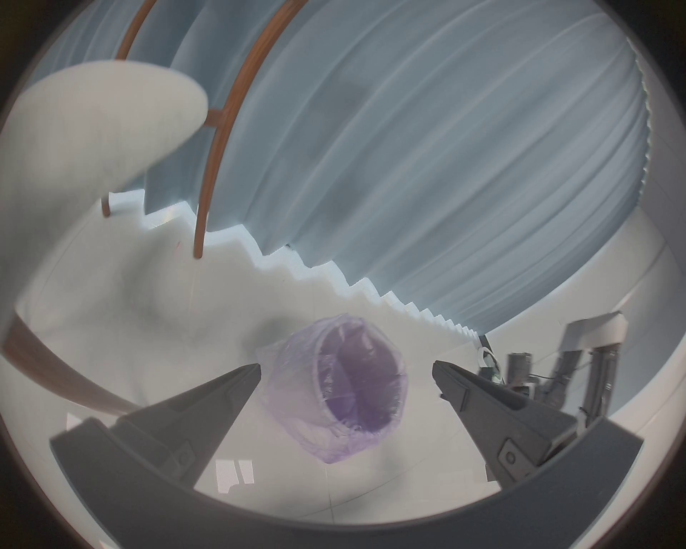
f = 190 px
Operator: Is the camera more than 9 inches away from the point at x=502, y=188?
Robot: Yes.
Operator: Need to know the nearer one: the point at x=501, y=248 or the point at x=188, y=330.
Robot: point at x=188, y=330
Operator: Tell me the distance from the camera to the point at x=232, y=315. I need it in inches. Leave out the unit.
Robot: 18
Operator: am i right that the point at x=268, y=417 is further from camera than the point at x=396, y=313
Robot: No.
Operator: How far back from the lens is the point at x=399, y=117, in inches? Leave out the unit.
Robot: 15
